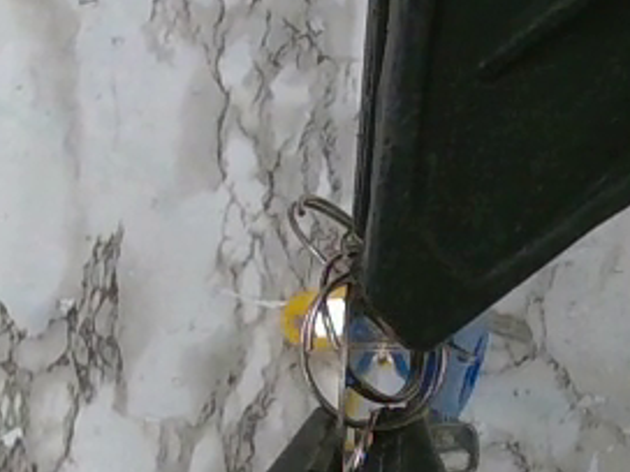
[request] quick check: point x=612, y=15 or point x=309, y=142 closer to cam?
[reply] point x=612, y=15
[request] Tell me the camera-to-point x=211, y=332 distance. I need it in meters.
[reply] approx. 0.358 meters
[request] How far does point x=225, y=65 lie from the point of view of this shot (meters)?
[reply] approx. 0.386 meters
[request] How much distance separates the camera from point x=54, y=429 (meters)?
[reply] approx. 0.360 meters
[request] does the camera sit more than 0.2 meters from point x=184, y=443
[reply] yes
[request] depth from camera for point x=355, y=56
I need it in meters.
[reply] approx. 0.375 meters
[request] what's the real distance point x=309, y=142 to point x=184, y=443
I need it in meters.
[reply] approx. 0.128 meters
